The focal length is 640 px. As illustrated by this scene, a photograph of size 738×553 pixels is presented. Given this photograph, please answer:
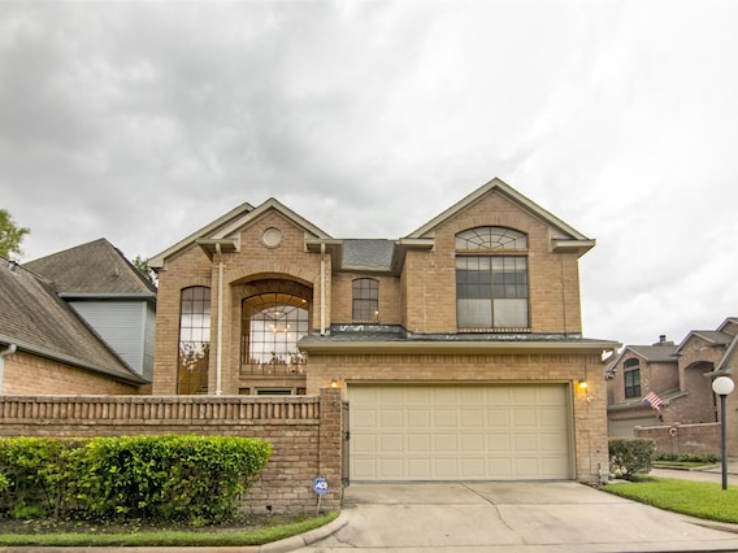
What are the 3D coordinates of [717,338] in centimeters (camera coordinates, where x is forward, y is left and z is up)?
(3071, -1690, -299)

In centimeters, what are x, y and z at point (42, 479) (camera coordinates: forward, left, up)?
(947, 480, -299)

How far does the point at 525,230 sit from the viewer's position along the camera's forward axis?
673 inches

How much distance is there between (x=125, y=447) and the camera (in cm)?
920

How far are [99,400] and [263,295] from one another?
867cm

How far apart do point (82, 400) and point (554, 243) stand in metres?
11.9

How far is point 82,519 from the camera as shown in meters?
9.37

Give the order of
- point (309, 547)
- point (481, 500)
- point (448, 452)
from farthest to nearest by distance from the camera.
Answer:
1. point (448, 452)
2. point (481, 500)
3. point (309, 547)

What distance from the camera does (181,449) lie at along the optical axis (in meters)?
9.23

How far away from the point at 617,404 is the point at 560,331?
22660 mm

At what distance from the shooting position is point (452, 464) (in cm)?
1475

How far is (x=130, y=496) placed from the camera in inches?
368

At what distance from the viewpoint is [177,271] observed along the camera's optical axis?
19.1 meters

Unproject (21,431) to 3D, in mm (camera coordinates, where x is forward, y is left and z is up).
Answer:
(10213, 5507, -2462)

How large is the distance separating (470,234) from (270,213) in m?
5.58

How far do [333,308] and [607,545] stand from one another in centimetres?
1070

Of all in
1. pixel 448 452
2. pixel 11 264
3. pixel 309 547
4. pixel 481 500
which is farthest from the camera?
pixel 11 264

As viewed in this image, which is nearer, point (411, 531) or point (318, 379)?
point (411, 531)

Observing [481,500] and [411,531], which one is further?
[481,500]

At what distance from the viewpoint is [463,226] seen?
56.0ft

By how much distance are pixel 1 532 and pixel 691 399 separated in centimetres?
3088

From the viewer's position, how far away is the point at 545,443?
1496 cm

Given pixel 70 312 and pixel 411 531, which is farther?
pixel 70 312
